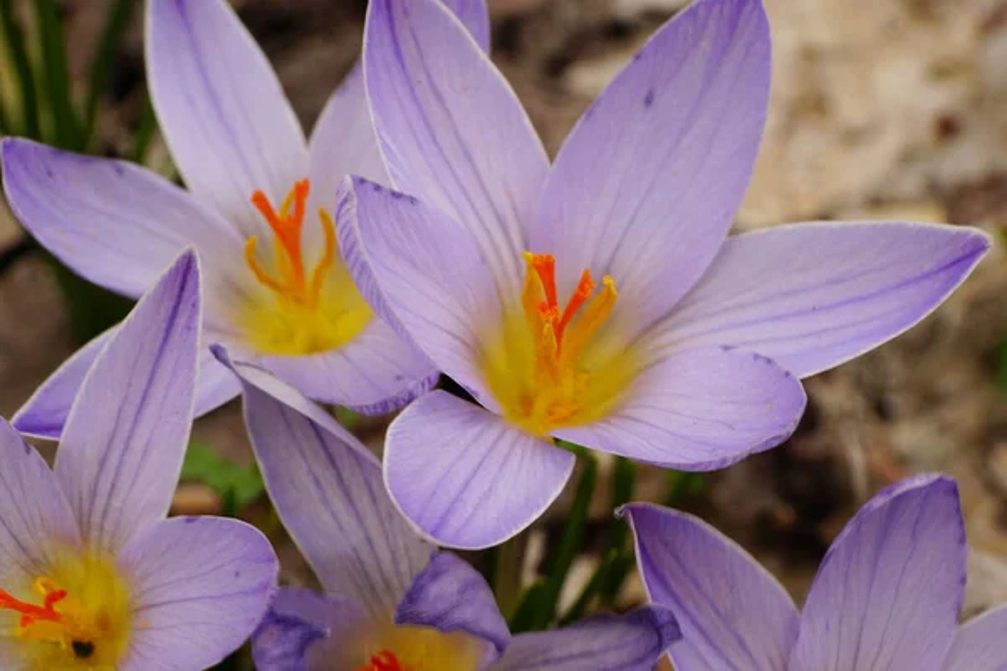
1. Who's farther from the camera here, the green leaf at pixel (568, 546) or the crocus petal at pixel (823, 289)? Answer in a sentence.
In this photo, of the green leaf at pixel (568, 546) and the crocus petal at pixel (823, 289), the more distant one is the green leaf.
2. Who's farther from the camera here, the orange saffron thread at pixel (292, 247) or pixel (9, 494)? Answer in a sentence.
In this photo, of the orange saffron thread at pixel (292, 247) and pixel (9, 494), the more distant one is the orange saffron thread at pixel (292, 247).
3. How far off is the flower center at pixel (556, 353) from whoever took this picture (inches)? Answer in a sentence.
From where the picture was taken, the flower center at pixel (556, 353) is about 5.5 in away.
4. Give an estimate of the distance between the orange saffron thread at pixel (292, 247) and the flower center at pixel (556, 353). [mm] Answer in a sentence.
The orange saffron thread at pixel (292, 247) and the flower center at pixel (556, 353) are 26 mm apart.
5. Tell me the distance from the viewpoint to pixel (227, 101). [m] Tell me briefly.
In camera coordinates, pixel (227, 101) has a depth of 0.154 m.
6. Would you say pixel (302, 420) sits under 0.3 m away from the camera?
yes
